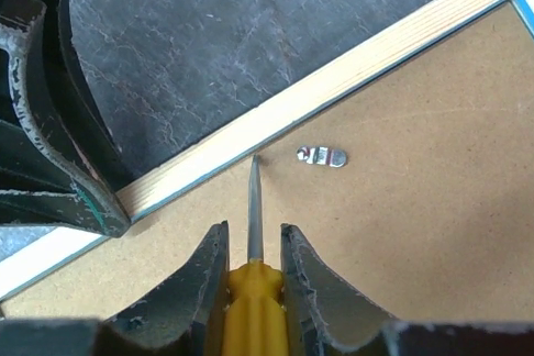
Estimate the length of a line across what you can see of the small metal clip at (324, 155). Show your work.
Physical size ≈ 2.3 cm
Edges: (297, 152), (347, 159)
Size in pixels = sqrt((347 - 297)^2 + (159 - 152)^2) = 50 px
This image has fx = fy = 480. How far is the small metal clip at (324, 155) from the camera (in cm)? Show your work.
Depth = focal length * physical size / size in pixels = 480 * 2.3 / 50 = 22.1 cm
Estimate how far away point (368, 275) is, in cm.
21.8
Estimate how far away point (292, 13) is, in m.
0.231
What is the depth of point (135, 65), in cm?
24.2
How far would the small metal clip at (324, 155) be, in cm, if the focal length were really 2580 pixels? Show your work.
Depth = focal length * physical size / size in pixels = 2580 * 2.3 / 50 = 118.7 cm
